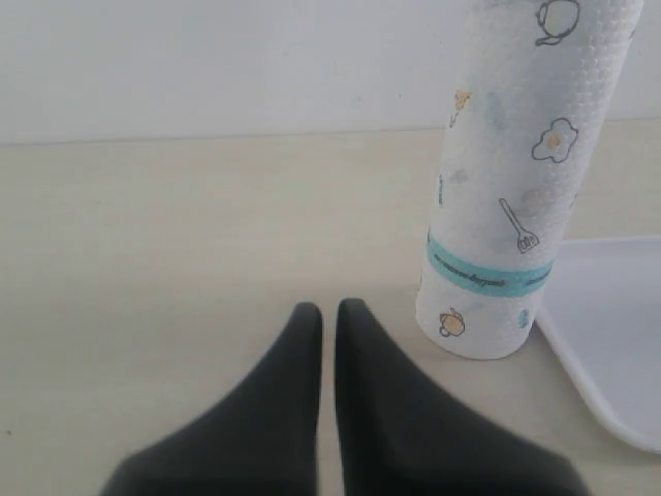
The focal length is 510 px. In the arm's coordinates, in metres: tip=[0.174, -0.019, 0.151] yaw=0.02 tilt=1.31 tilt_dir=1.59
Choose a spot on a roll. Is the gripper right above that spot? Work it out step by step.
Roll: pixel (512, 207)
Where the gripper would land: below the picture
Gap right in the picture ≈ 0.096 m
Gap up in the picture ≈ 0.150 m
Picture right, in the arm's axes = (cos(yaw), sin(yaw)) = (cos(0.02), sin(0.02)) = (1.000, 0.020)
Picture up, in the arm's axes = (-sin(yaw), cos(yaw)) = (-0.020, 1.000)
Move = gap right × picture right + gap up × picture up = 0.096 × (1.000, 0.020) + 0.150 × (-0.020, 1.000) = (0.093, 0.152) m
Goal = tip + move = (0.174, -0.019) + (0.093, 0.152) = (0.267, 0.133) m
Length of the move = √(0.093² + 0.152²) = 0.178 m
Lined up (within 0.02 m)? 0.178 ≥ 0.02, so no
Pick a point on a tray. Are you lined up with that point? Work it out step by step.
Tray: pixel (609, 341)
Where the gripper would land: below the picture
Gap right in the picture ≈ 0.188 m
Gap up in the picture ≈ 0.159 m
Picture right, in the arm's axes = (cos(yaw), sin(yaw)) = (cos(0.02), sin(0.02)) = (1.000, 0.020)
Picture up, in the arm's axes = (-sin(yaw), cos(yaw)) = (-0.020, 1.000)
Move = gap right × picture right + gap up × picture up = 0.188 × (1.000, 0.020) + 0.159 × (-0.020, 1.000) = (0.185, 0.163) m
Goal = tip + move = (0.174, -0.019) + (0.185, 0.163) = (0.359, 0.144) m
Length of the move = √(0.185² + 0.163²) = 0.247 m
Lined up (within 0.02 m)? 0.247 ≥ 0.02, so no
